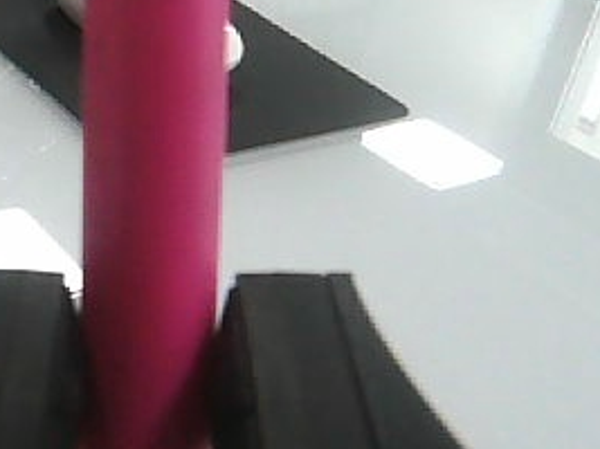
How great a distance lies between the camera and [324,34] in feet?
1.97

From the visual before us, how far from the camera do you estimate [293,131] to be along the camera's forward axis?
0.48 meters

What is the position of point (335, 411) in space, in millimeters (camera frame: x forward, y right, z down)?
(91, 3, 15)

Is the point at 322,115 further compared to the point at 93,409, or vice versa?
the point at 322,115

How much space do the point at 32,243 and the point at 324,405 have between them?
0.29 m

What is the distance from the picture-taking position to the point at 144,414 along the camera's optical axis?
0.11m

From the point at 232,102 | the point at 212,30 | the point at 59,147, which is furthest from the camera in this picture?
the point at 232,102

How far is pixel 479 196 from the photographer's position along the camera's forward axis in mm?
478

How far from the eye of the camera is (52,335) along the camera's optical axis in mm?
99

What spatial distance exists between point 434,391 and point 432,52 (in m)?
0.29

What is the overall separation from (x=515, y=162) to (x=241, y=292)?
422mm

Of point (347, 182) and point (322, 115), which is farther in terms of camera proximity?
point (322, 115)

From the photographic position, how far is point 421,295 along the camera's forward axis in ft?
1.32

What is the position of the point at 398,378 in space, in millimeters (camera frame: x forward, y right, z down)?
(96, 8, 13)

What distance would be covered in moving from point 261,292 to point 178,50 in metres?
0.03

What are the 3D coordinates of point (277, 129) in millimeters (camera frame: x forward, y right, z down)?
(482, -9, -41)

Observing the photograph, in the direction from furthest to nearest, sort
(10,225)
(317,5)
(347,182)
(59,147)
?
1. (317,5)
2. (347,182)
3. (59,147)
4. (10,225)

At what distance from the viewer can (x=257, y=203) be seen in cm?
42.6

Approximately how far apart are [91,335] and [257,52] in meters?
0.45

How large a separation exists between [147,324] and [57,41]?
0.42 meters

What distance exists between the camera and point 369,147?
492 mm

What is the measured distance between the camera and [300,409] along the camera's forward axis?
0.09 m

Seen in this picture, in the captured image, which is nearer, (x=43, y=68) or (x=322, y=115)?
(x=43, y=68)
